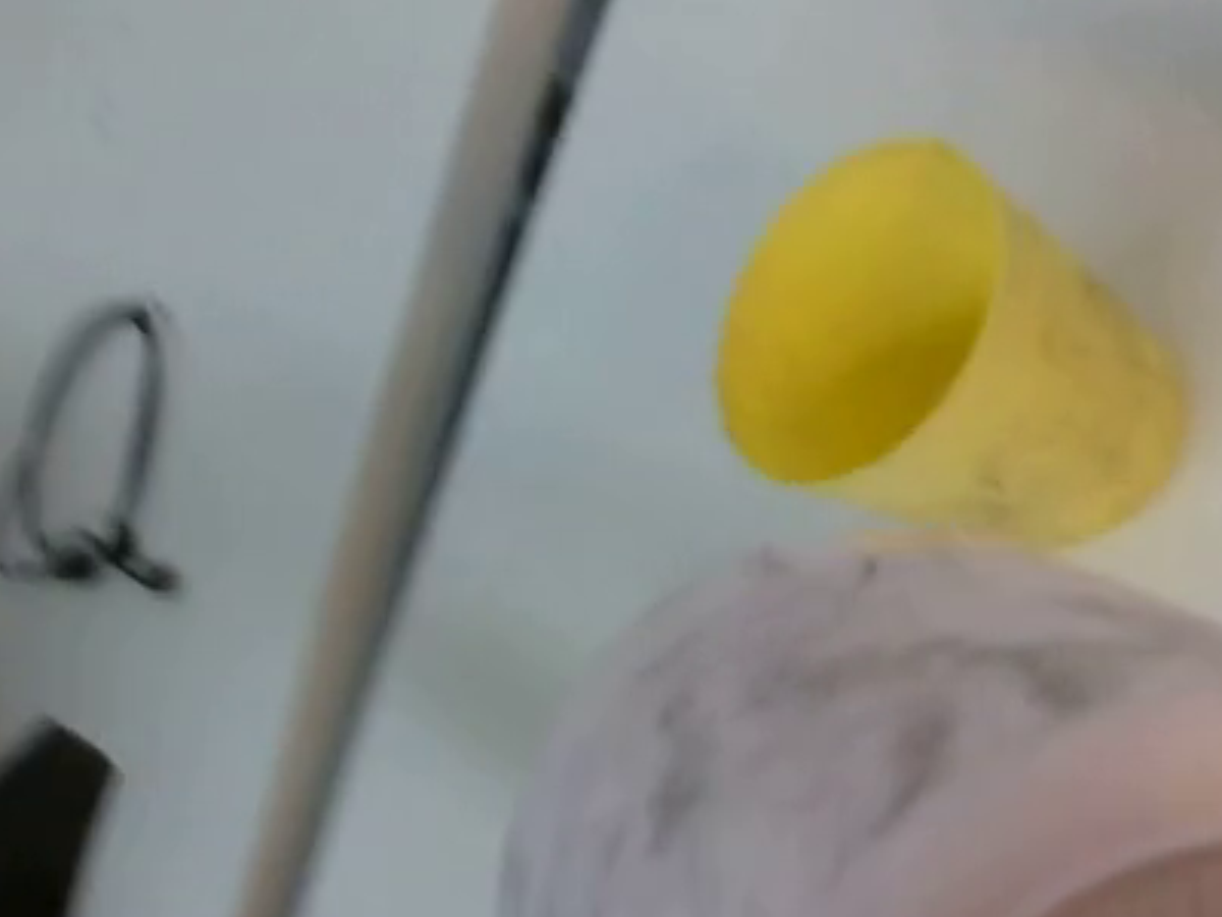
The yellow cup: how long (meters)? Roughly is fine. Answer in a sentence.
Answer:
Physically, the yellow cup is about 0.10 m in length.
